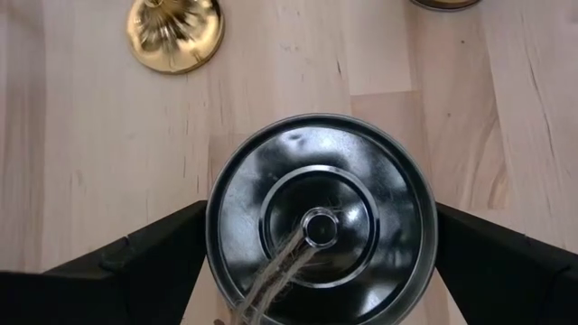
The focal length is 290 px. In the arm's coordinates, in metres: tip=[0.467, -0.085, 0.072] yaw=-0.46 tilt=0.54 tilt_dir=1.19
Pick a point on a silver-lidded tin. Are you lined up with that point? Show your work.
Silver-lidded tin: pixel (321, 225)
Going straight down, the gripper lands at: (318, 216)
Gap right in the image: about 0.000 m
Gap up in the image: about -0.002 m
Image right, in the arm's axes = (cos(yaw), sin(yaw)) = (cos(-0.46), sin(-0.46)) = (0.896, -0.444)
Image up, in the arm's axes = (-sin(yaw), cos(yaw)) = (0.444, 0.896)
Move = gap right * image right + gap up * image up = 0.000 * (0.896, -0.444) + (-0.002) * (0.444, 0.896) = (-0.001, -0.002) m
Goal = tip + move = (0.467, -0.085) + (-0.001, -0.002) = (0.466, -0.087) m
Length of the move = sqrt((-0.001)^2 + (-0.002)^2) = 0.002 m
Lined up (within 0.02 m)? 0.002 < 0.02, so yes
